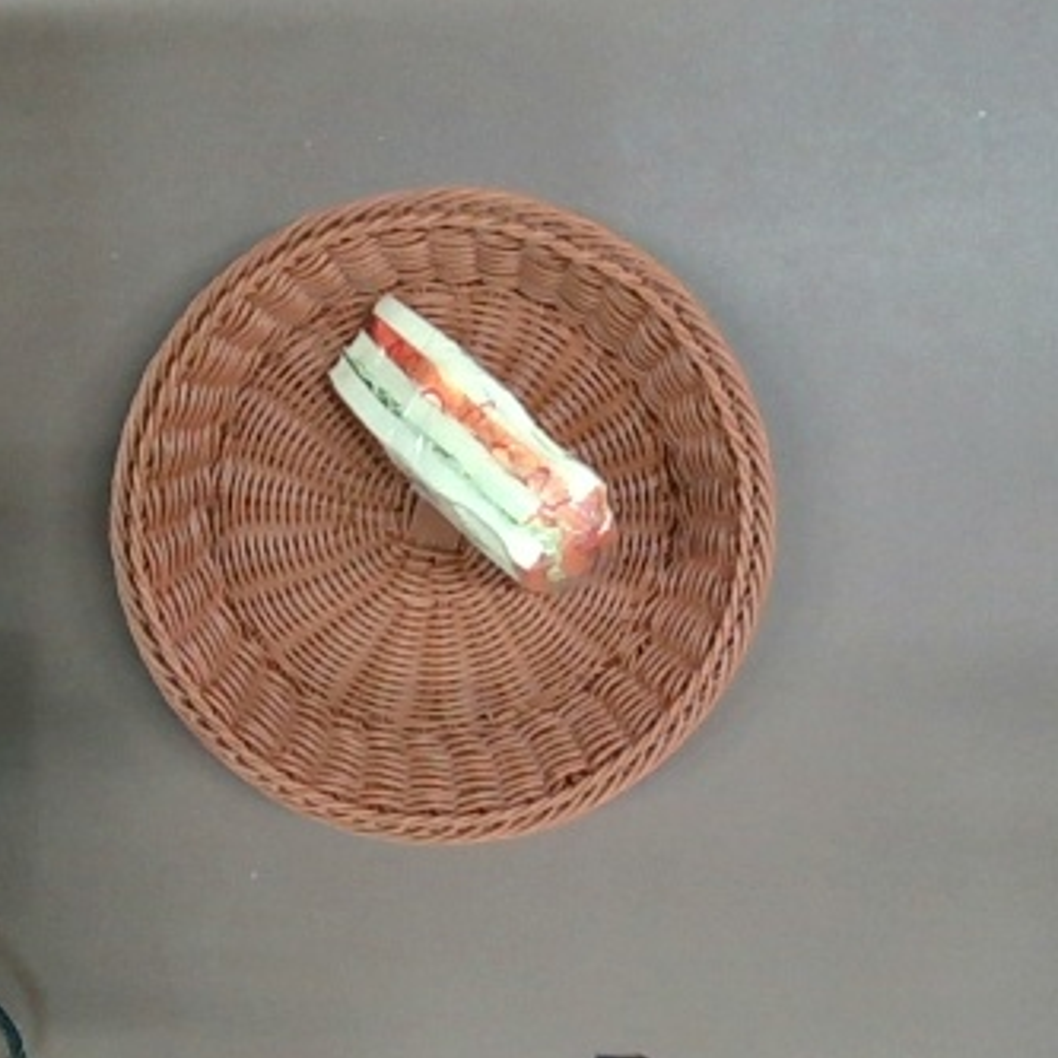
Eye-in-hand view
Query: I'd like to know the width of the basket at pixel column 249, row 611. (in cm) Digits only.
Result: 29.5
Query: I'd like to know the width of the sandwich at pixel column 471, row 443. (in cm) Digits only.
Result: 5.4
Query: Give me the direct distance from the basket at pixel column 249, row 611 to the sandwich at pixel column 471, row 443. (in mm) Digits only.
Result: 150
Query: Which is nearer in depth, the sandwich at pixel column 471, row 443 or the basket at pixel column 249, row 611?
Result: sandwich
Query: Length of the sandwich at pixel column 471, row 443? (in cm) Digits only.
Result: 14.4
